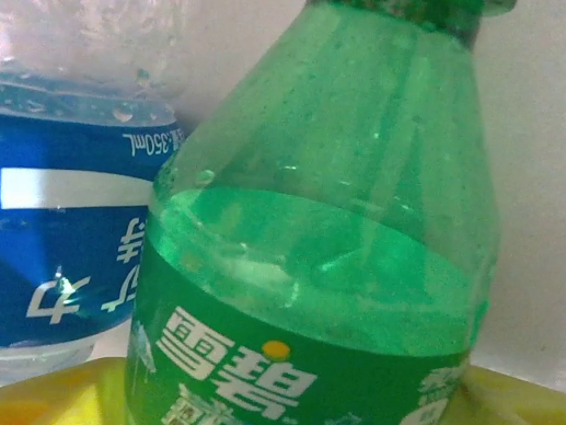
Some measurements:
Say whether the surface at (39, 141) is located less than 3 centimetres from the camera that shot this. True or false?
False
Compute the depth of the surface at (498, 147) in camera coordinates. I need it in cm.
Around 9.3 centimetres
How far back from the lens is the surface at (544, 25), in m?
Around 0.086 metres
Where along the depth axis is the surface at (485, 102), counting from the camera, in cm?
Around 9.2 centimetres
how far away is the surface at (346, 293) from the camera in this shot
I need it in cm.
Around 5.3 centimetres
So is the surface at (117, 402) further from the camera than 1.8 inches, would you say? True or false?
True
